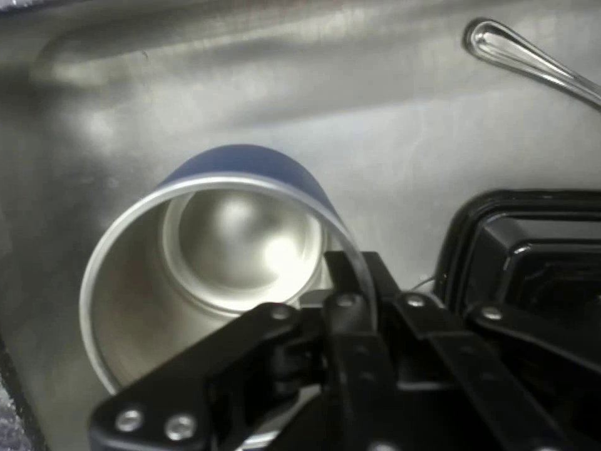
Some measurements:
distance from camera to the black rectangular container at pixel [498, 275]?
300 millimetres.
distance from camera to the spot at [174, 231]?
218 millimetres.
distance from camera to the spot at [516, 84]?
309 millimetres.
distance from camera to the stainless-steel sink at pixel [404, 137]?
319 millimetres.
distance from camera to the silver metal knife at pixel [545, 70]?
307 millimetres.
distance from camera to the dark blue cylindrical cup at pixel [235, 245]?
232 millimetres.
